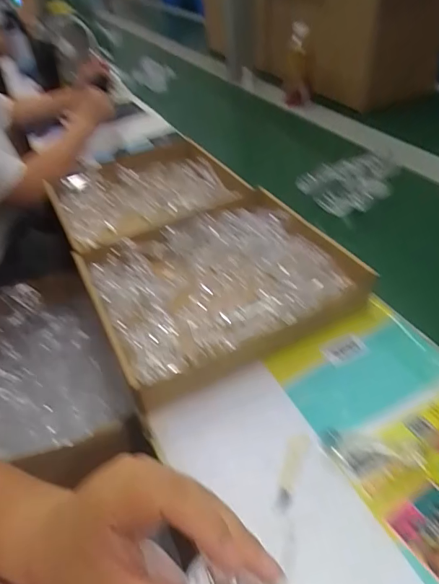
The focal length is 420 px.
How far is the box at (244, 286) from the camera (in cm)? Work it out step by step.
Edges: (124, 378), (374, 270)
Physical size ≈ 37.0 cm
Apparent size = √((374 − 124)² + (378 − 270)²) = 272 px
Depth = focal length × physical size ÷ apparent size = 420 × 37.0 ÷ 272 = 57.1 cm
